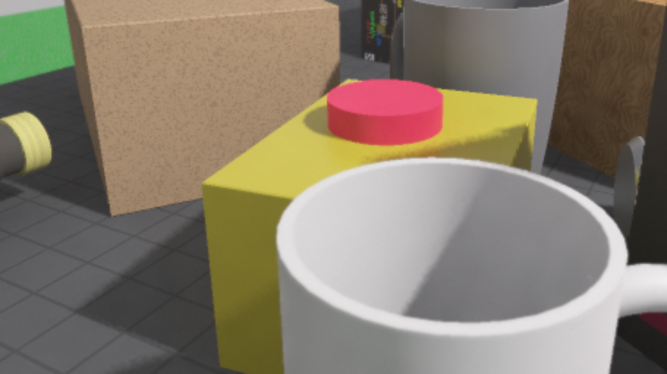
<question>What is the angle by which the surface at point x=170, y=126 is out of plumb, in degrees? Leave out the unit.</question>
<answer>0</answer>
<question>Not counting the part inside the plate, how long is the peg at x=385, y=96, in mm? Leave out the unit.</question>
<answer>11</answer>
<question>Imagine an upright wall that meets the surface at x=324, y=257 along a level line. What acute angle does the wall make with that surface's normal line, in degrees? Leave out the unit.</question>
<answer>90</answer>
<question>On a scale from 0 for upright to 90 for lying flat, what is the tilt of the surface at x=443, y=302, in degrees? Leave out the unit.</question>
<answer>0</answer>
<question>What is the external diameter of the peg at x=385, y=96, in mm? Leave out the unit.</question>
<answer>44</answer>
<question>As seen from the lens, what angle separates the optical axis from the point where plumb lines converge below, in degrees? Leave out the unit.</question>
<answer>64</answer>
